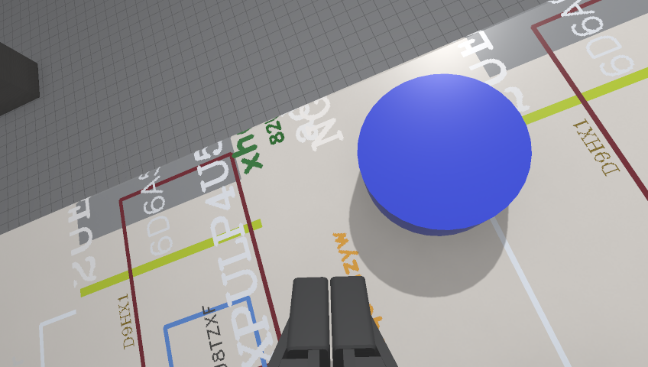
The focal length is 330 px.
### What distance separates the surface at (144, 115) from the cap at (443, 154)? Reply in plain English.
The segment joining the surface at (144, 115) and the cap at (443, 154) has a length of 112.1 cm.

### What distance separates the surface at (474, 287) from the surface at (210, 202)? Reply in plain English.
The segment joining the surface at (474, 287) and the surface at (210, 202) has a length of 10.9 cm.

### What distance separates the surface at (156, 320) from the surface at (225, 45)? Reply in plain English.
The segment joining the surface at (156, 320) and the surface at (225, 45) has a length of 105.1 cm.

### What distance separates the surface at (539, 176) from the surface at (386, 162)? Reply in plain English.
The segment joining the surface at (539, 176) and the surface at (386, 162) has a length of 5.7 cm.

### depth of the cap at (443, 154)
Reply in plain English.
From the viewpoint of this photo, the cap at (443, 154) is 10.6 cm away.

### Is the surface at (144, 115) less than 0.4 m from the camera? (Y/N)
N.

